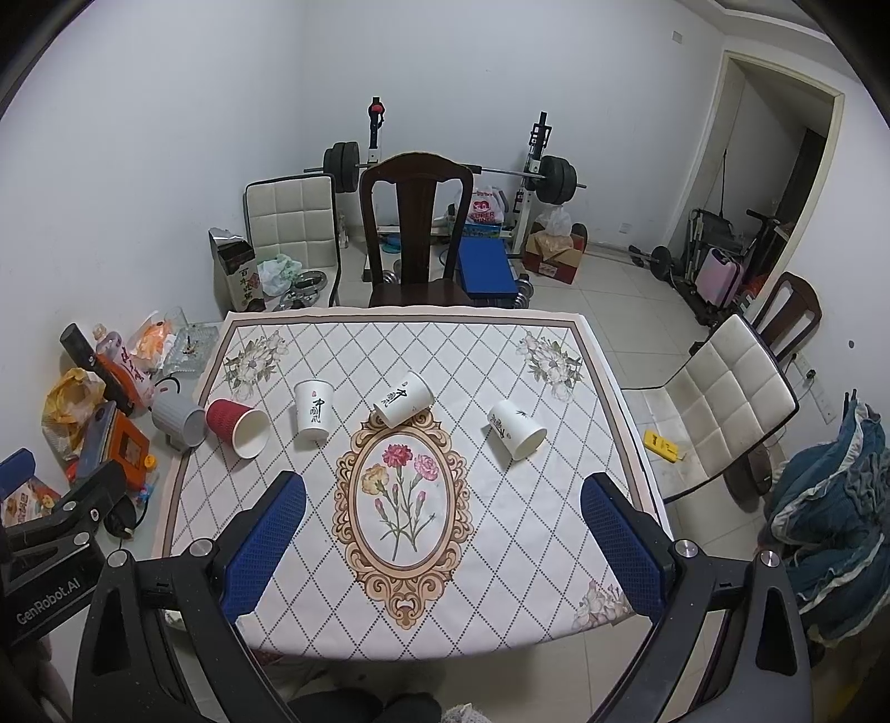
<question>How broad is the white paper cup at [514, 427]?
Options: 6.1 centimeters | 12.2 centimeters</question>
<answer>6.1 centimeters</answer>
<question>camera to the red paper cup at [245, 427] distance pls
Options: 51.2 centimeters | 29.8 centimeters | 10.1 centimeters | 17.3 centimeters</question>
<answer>51.2 centimeters</answer>
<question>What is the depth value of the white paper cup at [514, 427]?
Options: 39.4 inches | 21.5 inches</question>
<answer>21.5 inches</answer>
